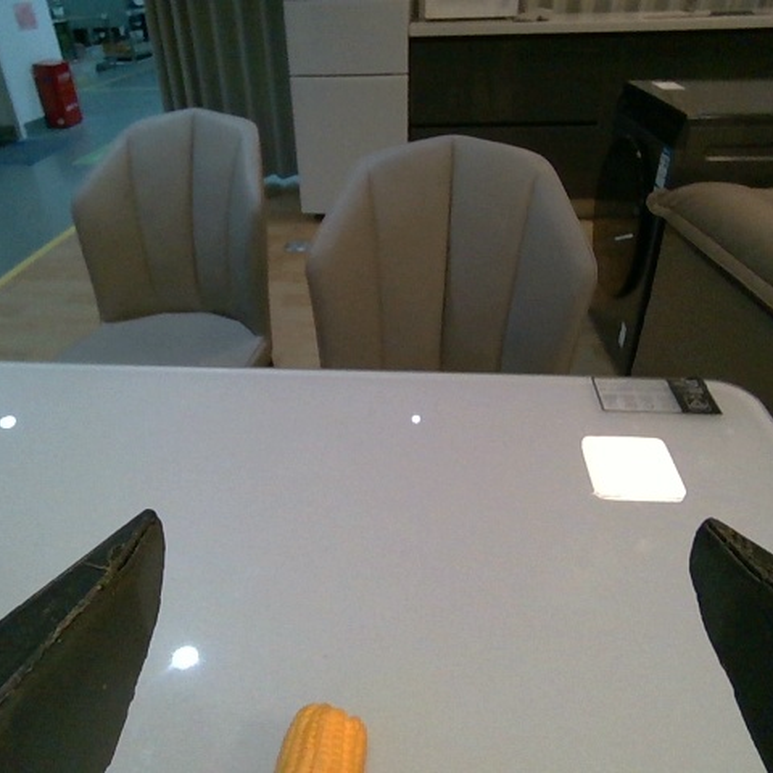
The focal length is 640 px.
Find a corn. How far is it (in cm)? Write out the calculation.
Location: (326, 741)
Endpoints: (285, 738), (366, 738)
Apparent size = 366 − 285 = 81 px
Actual size ≈ 4.8 cm
Depth = focal length × actual size ÷ apparent size = 640 × 4.8 ÷ 81 = 37.9 cm
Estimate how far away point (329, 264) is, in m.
0.973
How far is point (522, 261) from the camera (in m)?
1.006
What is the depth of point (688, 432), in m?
0.723
